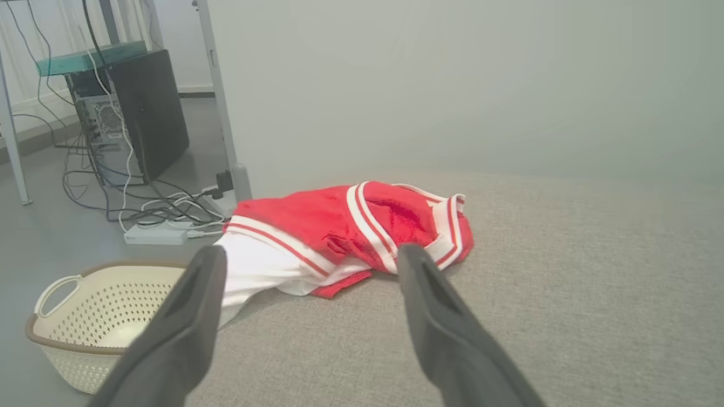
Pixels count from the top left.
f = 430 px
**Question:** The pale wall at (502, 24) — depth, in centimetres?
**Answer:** Close to 70.7 cm.

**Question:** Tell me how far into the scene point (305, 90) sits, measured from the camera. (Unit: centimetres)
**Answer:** Depth: 85.9 cm.

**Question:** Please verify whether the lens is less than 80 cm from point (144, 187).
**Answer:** no

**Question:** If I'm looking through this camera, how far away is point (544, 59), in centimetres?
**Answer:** The camera is 71.4 cm from point (544, 59).

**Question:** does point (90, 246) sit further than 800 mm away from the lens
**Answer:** yes

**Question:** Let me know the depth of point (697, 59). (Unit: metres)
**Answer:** It's 0.654 m away.

